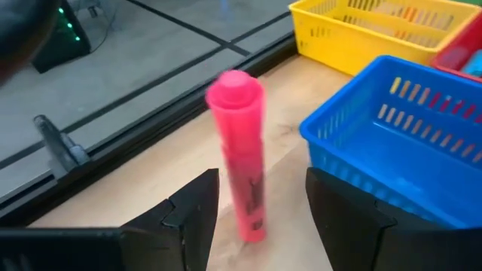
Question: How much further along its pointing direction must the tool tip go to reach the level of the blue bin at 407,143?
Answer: 88 mm.

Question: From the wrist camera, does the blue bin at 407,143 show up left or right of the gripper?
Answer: Right.

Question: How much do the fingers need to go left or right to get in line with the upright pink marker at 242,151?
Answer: 10 mm left.

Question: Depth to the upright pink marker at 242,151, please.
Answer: 90 mm.

